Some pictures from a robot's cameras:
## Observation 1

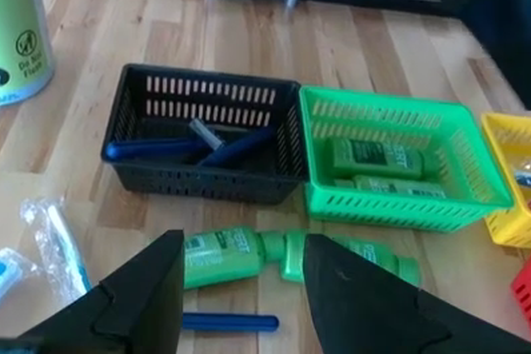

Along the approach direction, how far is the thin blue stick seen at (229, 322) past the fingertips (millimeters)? About 143 mm
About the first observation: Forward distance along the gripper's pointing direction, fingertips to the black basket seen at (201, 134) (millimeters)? About 273 mm
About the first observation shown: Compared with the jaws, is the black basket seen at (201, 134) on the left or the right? Left
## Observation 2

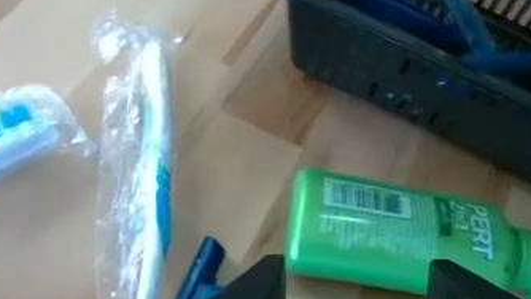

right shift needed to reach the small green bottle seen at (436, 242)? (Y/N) Y
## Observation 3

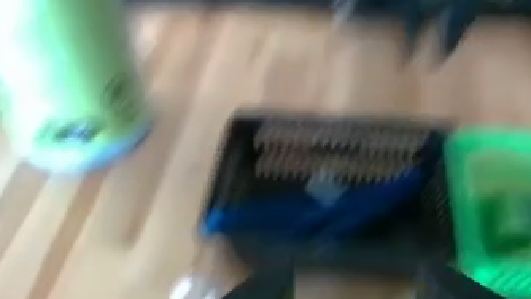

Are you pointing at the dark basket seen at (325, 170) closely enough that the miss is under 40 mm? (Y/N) N
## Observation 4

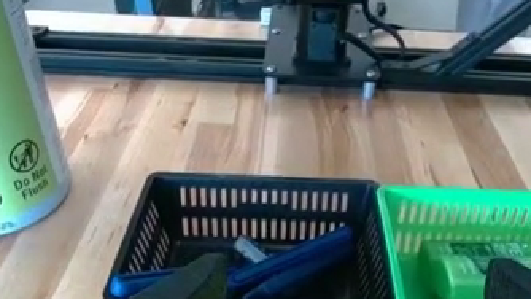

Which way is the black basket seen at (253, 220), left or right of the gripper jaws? Left
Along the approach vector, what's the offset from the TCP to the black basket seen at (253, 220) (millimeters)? About 239 mm
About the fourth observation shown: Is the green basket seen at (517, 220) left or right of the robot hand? Right
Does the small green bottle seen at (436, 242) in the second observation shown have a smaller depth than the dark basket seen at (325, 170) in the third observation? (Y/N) Y
